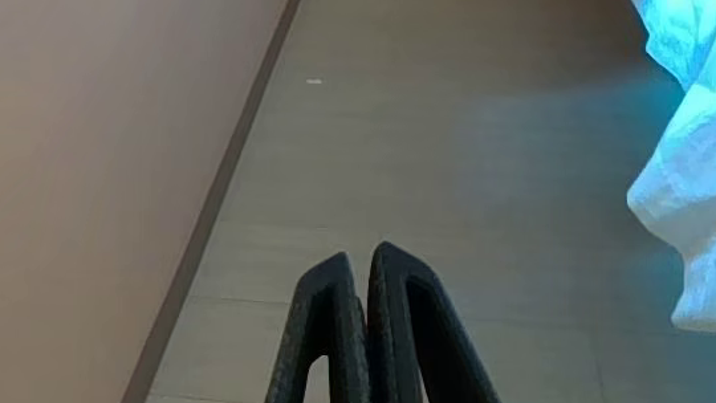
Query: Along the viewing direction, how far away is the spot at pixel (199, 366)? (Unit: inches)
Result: 42 in
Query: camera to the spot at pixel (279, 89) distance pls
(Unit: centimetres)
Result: 178 cm
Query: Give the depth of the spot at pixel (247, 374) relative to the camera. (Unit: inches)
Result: 42 in
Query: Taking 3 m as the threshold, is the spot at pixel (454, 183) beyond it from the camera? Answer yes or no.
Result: no
